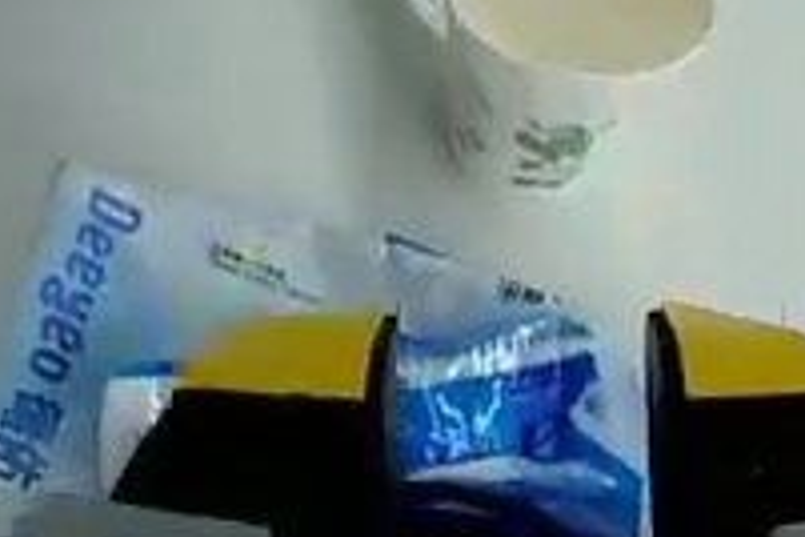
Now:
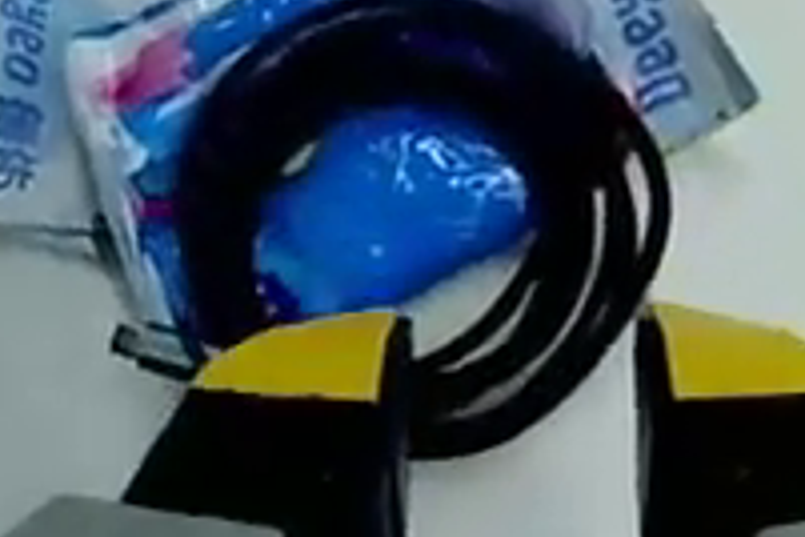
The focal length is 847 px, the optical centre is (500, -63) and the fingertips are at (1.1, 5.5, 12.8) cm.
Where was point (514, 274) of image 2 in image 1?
out of view
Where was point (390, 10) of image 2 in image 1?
[476, 510]
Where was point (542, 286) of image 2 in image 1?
out of view
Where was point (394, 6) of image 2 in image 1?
[481, 507]
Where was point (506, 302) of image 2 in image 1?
out of view
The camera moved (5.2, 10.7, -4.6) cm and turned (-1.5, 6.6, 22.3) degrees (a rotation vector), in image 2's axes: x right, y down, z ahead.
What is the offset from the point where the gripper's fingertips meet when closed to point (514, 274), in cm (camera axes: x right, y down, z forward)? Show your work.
In image 1: out of view, so can't triangulate
Depth by eye: about 17.3 cm
Right of the camera: about 0.3 cm
Down from the camera: about 7.3 cm
Offset = (right, down, depth) - fingertips = (0.3, 7.3, 17.3) - (1.1, 5.5, 12.8) = (-0.8, 1.8, 4.5) cm
Between the fingers? no
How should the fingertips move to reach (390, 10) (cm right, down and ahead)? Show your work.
In image 1: (476, 510)
Lens distortion: too large to triangulate
Depth by eye: about 21.0 cm
Right of the camera = (x - centre x) * depth / focal length = (390 - 500) * 21.0 / 847 = -2.7 cm
Down from the camera = (y - centre y) * depth / focal length = (10 - (-63)) * 21.0 / 847 = 1.8 cm
Offset = (right, down, depth) - fingertips = (-2.7, 1.8, 21.0) - (1.1, 5.5, 12.8) = (-3.8, -3.7, 8.2) cm
Between the fingers? no
